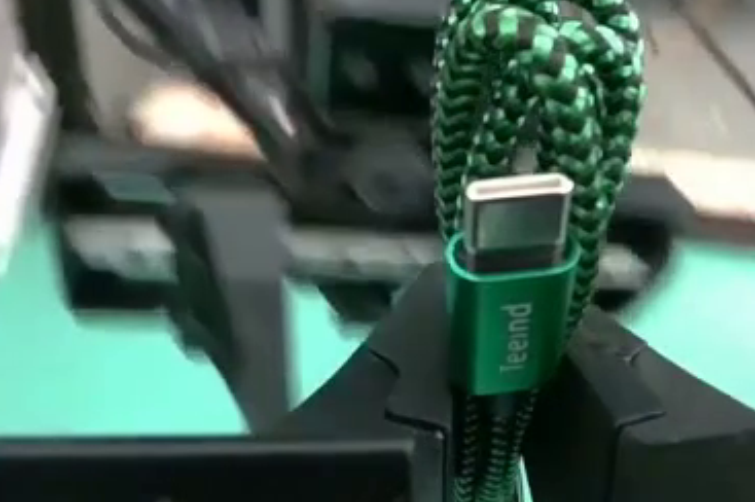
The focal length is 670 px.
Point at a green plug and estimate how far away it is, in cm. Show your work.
Position in the image: (511, 221)
Endpoints: (451, 288), (572, 281)
Span in pixels = √((572 − 451)² + (288 − 281)²) = 121 px
Actual span ≈ 1.3 cm
Depth = focal length × actual span ÷ span in pixels = 670 × 1.3 ÷ 121 = 7.2 cm
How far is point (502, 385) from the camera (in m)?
0.074
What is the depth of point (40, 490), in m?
0.034
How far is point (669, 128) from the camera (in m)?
2.602
